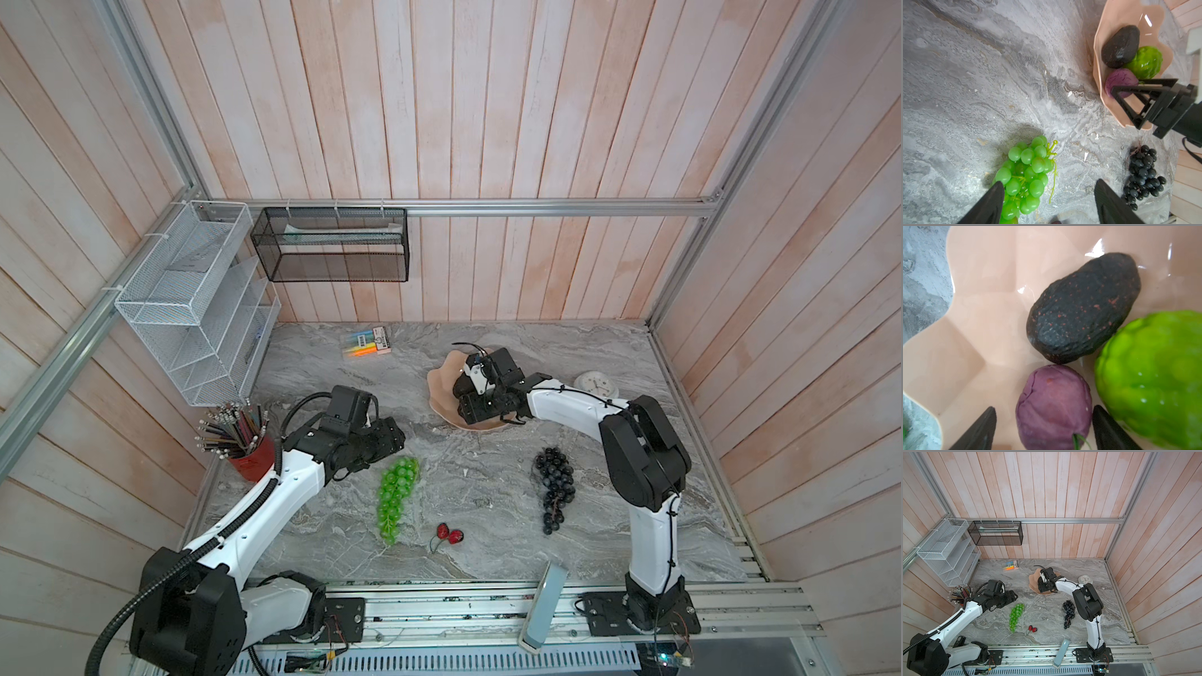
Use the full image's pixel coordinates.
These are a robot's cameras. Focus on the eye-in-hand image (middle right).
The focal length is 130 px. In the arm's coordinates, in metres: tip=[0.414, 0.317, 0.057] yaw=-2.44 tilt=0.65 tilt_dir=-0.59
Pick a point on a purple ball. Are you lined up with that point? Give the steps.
Purple ball: at (1053, 410)
Going straight down, the gripper lands at: (1041, 413)
Offset right in the picture ~ 0.011 m
Offset up in the picture ~ 0.009 m
Picture right, in the arm's axes = (cos(yaw), sin(yaw)) = (cos(-2.44), sin(-2.44)) = (-0.764, -0.645)
Picture up, in the arm's axes = (-sin(yaw), cos(yaw)) = (0.645, -0.764)
Move = offset right * picture right + offset up * picture up = 0.011 * (-0.764, -0.645) + 0.009 * (0.645, -0.764) = (-0.003, -0.014) m
Goal = tip + move = (0.414, 0.317) + (-0.003, -0.014) = (0.411, 0.303) m
Distance to move = sqrt((-0.003)**2 + (-0.014)**2) = 0.014 m
Lined up (within 0.02 m)? 0.014 < 0.02, so yes
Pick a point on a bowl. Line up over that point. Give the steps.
Bowl: at (955, 355)
Going straight down, the gripper lands at: (1041, 413)
Offset right in the picture ~ -0.068 m
Offset up in the picture ~ 0.039 m
Picture right, in the arm's axes = (cos(yaw), sin(yaw)) = (cos(-2.44), sin(-2.44)) = (-0.764, -0.645)
Picture up, in the arm's axes = (-sin(yaw), cos(yaw)) = (0.645, -0.764)
Move = offset right * picture right + offset up * picture up = -0.068 * (-0.764, -0.645) + 0.039 * (0.645, -0.764) = (0.077, 0.014) m
Goal = tip + move = (0.414, 0.317) + (0.077, 0.014) = (0.491, 0.331) m
Distance to move = sqrt(0.077**2 + 0.014**2) = 0.078 m
Lined up already (within 0.02 m)? 0.078 >= 0.02, so no
